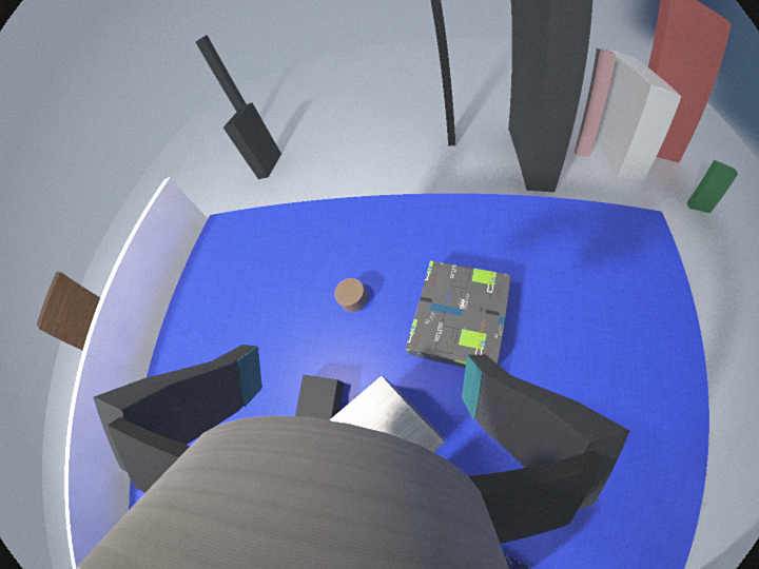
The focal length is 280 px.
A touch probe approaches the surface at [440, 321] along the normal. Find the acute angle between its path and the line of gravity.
About 0 degrees.
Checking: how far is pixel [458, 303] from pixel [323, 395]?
About 16.1 cm.
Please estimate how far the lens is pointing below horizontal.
About 59 degrees.
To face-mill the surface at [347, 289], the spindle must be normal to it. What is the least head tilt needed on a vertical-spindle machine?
About 0 degrees.
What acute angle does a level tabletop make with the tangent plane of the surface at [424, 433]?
About 1 degree.
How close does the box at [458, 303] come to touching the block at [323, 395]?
About 7.4 cm.
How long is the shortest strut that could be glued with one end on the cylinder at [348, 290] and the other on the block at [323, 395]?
About 8.1 cm.
